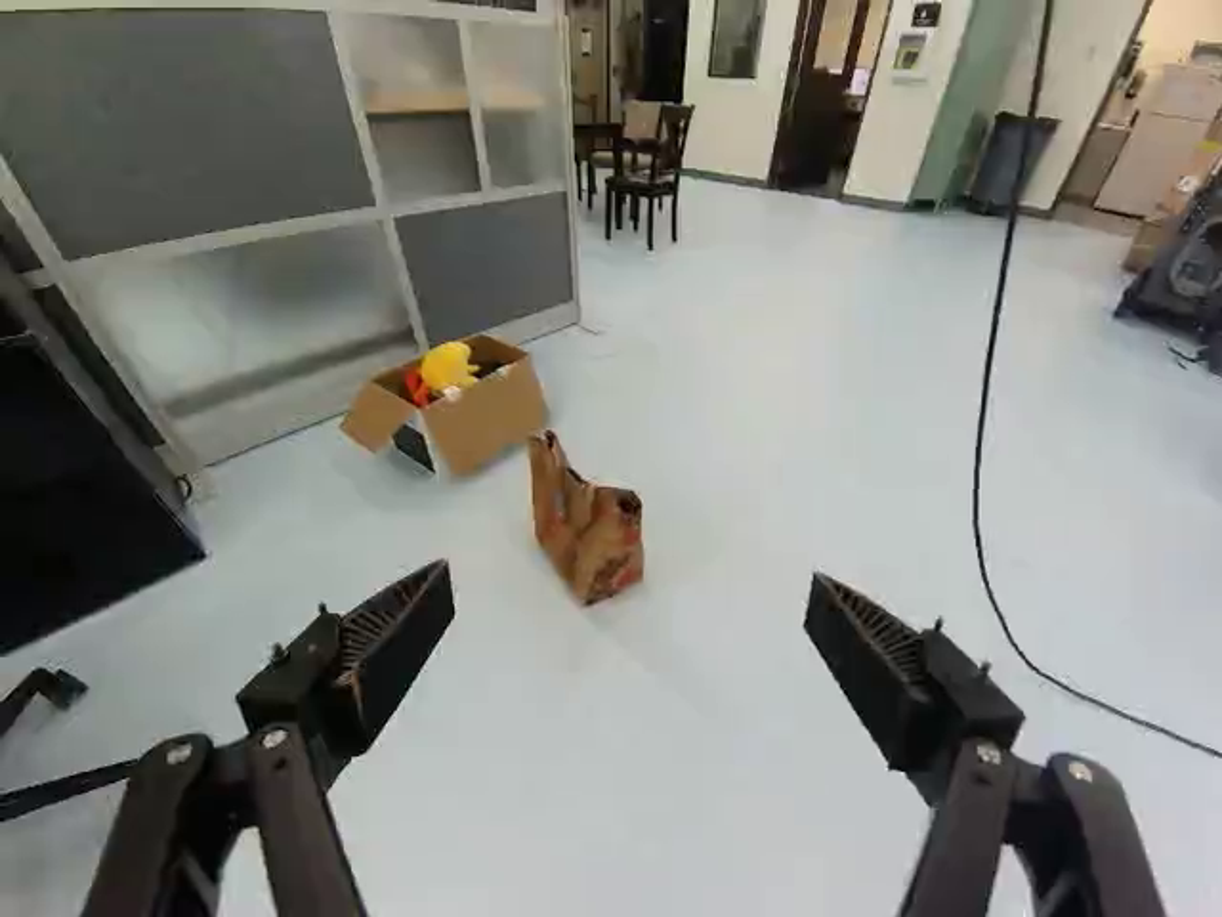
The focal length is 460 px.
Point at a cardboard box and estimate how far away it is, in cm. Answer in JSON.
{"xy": [464, 430], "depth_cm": 142.2}
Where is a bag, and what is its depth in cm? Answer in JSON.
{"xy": [587, 524], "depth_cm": 105.9}
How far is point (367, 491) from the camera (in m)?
1.459
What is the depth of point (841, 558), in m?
1.274
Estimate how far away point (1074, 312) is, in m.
2.720
